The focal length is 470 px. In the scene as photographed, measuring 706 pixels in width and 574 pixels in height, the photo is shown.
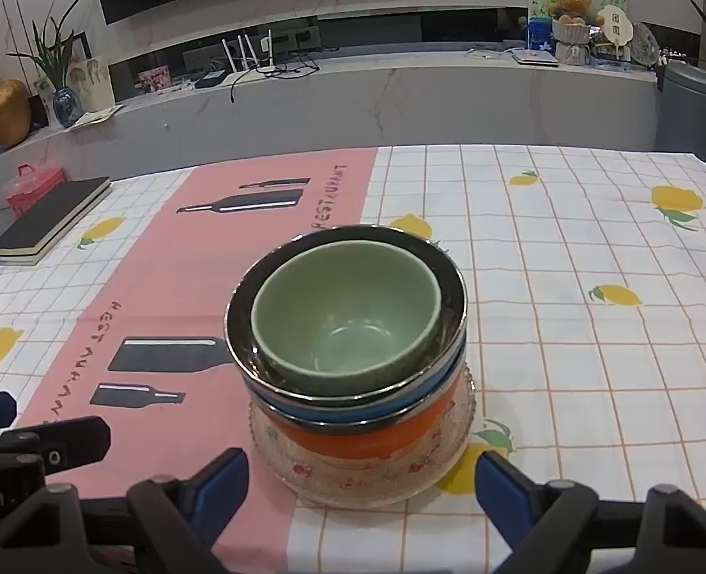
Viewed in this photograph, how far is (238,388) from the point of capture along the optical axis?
36.7 centimetres

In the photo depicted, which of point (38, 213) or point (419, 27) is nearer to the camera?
point (38, 213)

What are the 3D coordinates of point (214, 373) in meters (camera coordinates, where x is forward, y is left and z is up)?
(0.382, 0.115, -0.070)

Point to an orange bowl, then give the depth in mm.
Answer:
(364, 438), 231 mm

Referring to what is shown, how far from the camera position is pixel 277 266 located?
281 millimetres

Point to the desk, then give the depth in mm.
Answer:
[594, 323], 371 mm

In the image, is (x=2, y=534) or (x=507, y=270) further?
(x=507, y=270)

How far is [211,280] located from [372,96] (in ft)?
4.298

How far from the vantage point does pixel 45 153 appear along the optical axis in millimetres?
1867

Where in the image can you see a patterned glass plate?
(370, 477)

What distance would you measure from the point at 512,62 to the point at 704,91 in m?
0.665

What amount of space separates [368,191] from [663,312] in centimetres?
36.7

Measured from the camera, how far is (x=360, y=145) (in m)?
1.719

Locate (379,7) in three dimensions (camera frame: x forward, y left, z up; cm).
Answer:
(160.2, -9.2, 107.0)

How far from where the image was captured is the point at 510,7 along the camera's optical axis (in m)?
1.518

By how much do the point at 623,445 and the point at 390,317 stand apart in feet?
0.613

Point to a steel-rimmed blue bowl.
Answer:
(351,401)

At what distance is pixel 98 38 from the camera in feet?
5.710

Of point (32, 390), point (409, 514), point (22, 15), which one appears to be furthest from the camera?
point (22, 15)

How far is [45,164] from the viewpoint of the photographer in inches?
75.01

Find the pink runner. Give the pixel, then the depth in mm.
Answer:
(166, 272), 512 mm

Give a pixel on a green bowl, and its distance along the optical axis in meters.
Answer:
(348, 317), 0.283 meters

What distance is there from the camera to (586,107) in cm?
146.6
